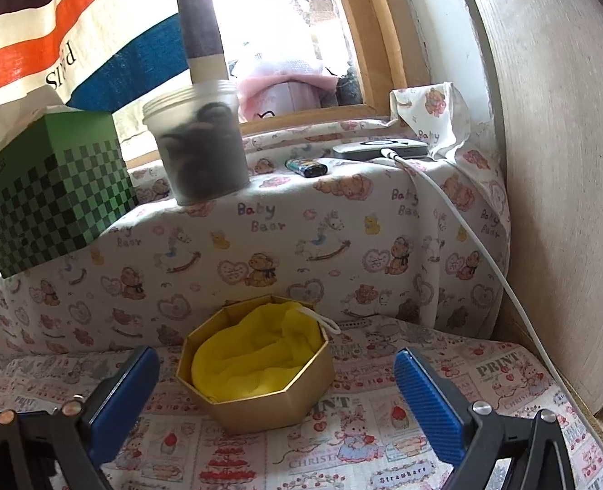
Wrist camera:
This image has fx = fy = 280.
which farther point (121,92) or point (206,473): point (121,92)
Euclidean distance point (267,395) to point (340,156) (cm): 22
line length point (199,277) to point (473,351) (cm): 27
